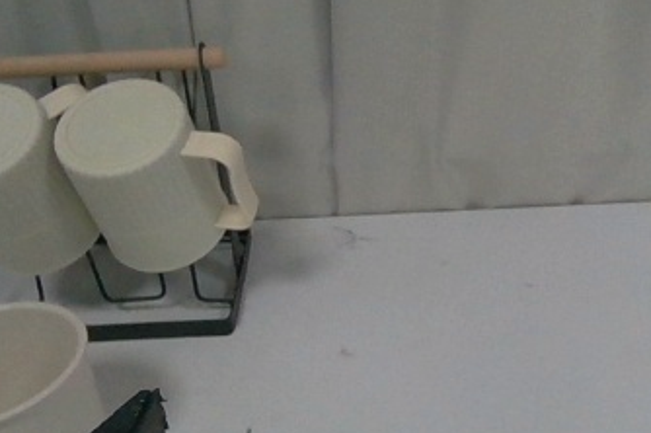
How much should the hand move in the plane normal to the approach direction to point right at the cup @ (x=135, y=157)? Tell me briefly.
Go 14.7 cm left and 11.2 cm down.
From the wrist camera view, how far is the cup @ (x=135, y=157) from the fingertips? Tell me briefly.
About 35.9 cm straight-line.
